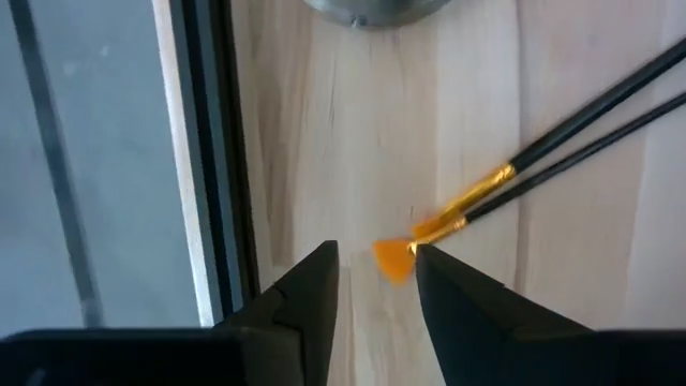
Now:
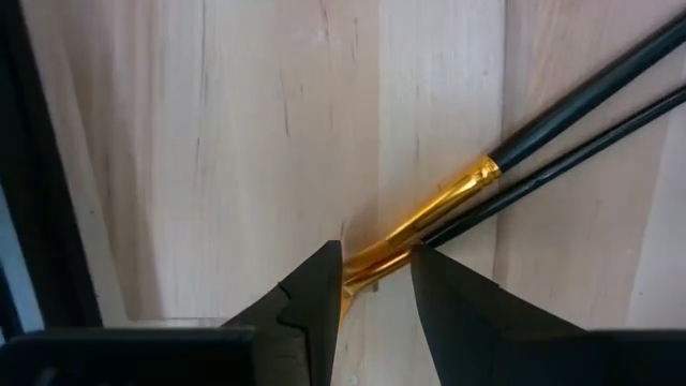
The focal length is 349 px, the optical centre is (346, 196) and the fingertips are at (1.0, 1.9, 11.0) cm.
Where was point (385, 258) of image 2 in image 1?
[439, 228]
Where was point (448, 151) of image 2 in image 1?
[483, 159]
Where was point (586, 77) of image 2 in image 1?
[579, 109]
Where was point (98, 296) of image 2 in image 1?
[256, 248]
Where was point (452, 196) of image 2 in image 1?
[483, 188]
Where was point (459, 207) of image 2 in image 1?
[489, 195]
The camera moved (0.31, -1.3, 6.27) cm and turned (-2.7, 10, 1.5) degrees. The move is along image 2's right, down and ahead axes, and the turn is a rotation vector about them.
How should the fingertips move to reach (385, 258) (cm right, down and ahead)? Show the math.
Match in image 1: (439, 228)
Lens distortion: small
Without the rotation = (439, 228) rotated by (2.7, -10, -1.5) degrees = (376, 209)
Shift in y = 209 - 258 = -49 px
Pixels from centre = 209 - 196 = 13 px
Depth = (focal length * move down - pixels from centre * move ahead) / shift = (349 * (-1.3) - 13 * 6.27) / (-49) = (-453.7 - 81.51) / (-49) = -535.21 / (-49) = 10.9 cm
Right of the camera = (x - centre x) * depth / focal length = (385 - 346) * 10.9 / 349 = 1.2 cm
Down from the camera = (y - centre y) * depth / focal length = (258 - 196) * 10.9 / 349 = 1.9 cm
Offset = (right, down, depth) - fingertips = (1.2, 1.9, 10.9) - (1.0, 1.9, 11.0) = (0.2, 0.0, -0.1) cm
Between the fingers? yes
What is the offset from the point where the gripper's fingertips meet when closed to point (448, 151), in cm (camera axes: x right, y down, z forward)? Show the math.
Match in image 1: (483, 159)
Lens distortion: small
Without the rotation = (483, 159) rotated by (2.7, -10, -1.5) degrees = (416, 142)
Shift in x = 416 - 448 = -32 px
Pixels from centre = 416 - 346 = 70 px
Depth = (focal length * move right - pixels from centre * move ahead) / shift = (349 * 0.31 - 70 * 6.27) / (-32) = (108.19 - 438.9) / (-32) = -330.71 / (-32) = 10.3 cm
Right of the camera = (x - centre x) * depth / focal length = (448 - 346) * 10.3 / 349 = 3.0 cm
Down from the camera = (y - centre y) * depth / focal length = (151 - 196) * 10.3 / 349 = -1.3 cm
Offset = (right, down, depth) - fingertips = (3.0, -1.3, 10.3) - (1.0, 1.9, 11.0) = (2.0, -3.2, -0.7) cm
Between the fingers? no
